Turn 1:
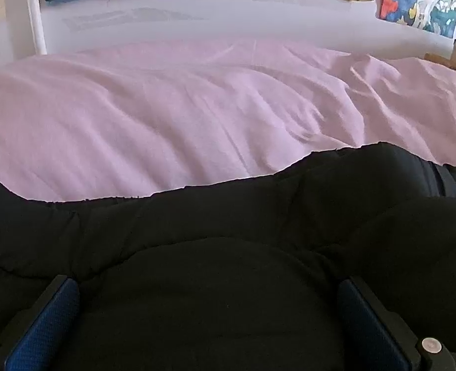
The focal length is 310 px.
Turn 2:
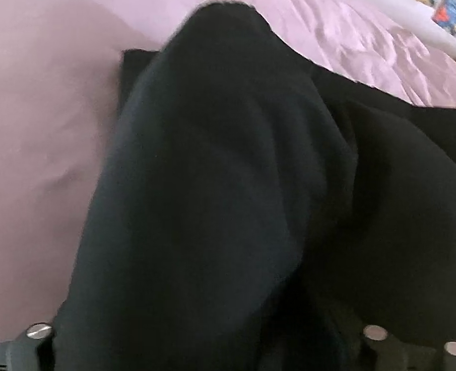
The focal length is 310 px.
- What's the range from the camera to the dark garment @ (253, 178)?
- Around 11.1 cm.
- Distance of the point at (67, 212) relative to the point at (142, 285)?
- Around 8.2 cm.
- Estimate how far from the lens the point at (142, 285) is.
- Around 7.9 cm.
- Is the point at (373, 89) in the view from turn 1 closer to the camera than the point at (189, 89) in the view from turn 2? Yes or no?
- No.
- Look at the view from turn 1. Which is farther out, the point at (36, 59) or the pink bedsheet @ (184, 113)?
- The point at (36, 59).
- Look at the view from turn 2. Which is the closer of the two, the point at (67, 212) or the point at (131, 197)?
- The point at (131, 197).
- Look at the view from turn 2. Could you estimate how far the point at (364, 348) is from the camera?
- Around 6.9 cm.
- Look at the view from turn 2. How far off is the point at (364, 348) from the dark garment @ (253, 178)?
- Around 6.9 cm.
